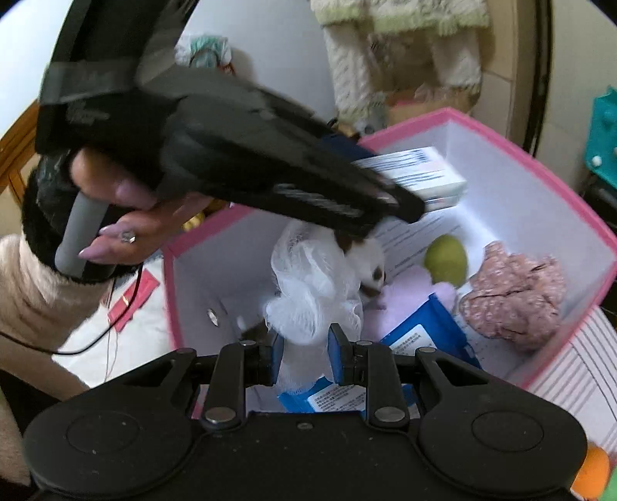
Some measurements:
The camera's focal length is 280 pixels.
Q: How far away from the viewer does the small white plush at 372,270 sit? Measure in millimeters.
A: 207
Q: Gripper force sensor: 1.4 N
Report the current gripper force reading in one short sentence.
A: The gripper force reading is 1.4 N.
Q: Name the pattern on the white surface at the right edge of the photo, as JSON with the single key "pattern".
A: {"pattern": "stripes"}
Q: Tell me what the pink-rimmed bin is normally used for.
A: It is normally used for holding and storing items.
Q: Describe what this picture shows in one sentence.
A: A hand wearing a ring holds a black device above an open container of assorted soft items and packets, with black gripper jaws in the foreground.
